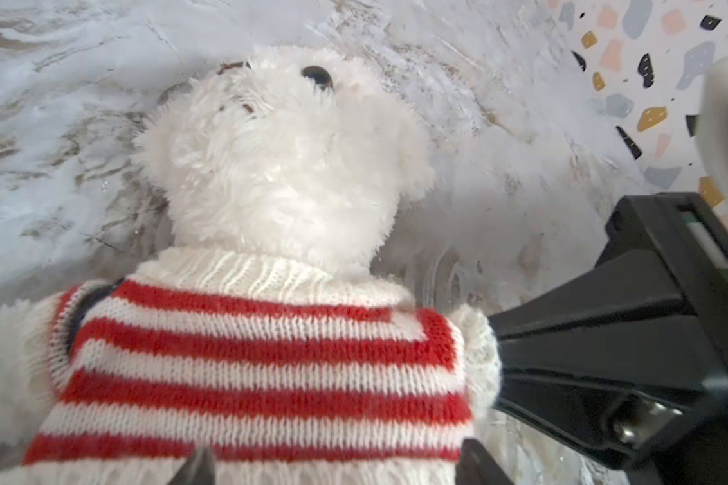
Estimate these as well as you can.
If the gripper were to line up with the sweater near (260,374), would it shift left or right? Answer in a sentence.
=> Measured against the claw, the sweater near (260,374) lies left.
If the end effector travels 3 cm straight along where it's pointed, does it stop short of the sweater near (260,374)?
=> Yes
